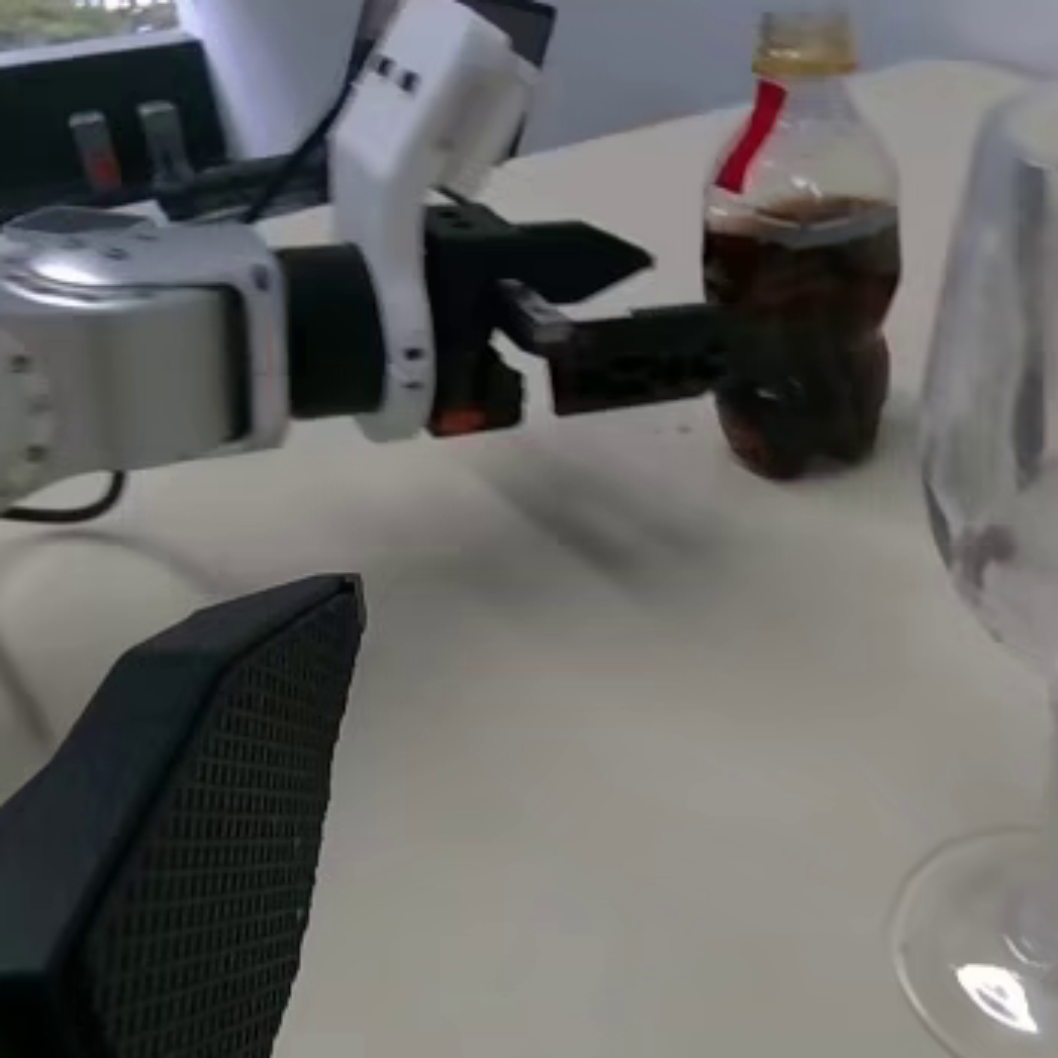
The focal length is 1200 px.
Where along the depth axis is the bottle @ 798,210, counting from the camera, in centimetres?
About 36.0cm
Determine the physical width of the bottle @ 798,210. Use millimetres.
About 63mm
